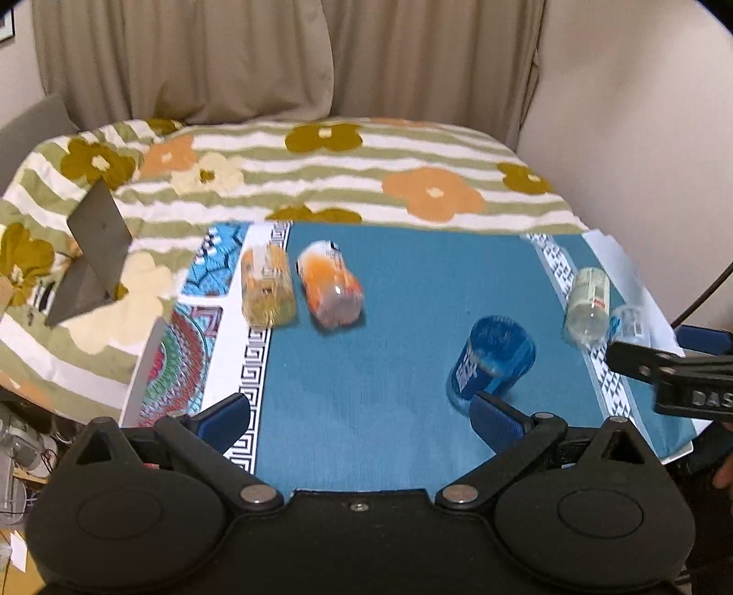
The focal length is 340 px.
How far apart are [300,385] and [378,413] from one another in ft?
0.270

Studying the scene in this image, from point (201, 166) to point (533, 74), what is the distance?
1.361 metres

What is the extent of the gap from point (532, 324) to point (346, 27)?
4.304 ft

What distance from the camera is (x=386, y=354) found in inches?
14.35

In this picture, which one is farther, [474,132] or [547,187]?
[474,132]

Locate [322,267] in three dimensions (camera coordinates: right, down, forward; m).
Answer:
(-0.040, -0.055, 0.358)

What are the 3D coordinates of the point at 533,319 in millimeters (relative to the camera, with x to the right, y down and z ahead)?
(228, 1, 408)

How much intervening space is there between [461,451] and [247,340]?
251 mm

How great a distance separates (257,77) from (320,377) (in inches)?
51.51

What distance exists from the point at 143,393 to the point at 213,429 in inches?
10.00

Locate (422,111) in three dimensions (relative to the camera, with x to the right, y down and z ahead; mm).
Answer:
(276, -922, 1305)

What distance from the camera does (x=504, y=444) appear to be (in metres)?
0.108

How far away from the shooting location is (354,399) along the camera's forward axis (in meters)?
0.330

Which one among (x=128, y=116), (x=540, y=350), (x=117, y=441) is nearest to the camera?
(x=117, y=441)

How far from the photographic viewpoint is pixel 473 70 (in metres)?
1.136

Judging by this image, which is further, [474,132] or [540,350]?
[474,132]

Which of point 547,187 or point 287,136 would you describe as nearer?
point 547,187

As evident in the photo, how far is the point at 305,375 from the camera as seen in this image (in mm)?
343

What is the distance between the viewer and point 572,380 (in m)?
0.353

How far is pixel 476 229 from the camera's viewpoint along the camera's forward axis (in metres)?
0.807

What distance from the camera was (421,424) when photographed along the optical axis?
0.317 meters

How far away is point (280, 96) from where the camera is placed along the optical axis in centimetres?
115.0

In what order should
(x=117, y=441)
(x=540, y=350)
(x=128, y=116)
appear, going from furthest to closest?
(x=128, y=116) → (x=540, y=350) → (x=117, y=441)
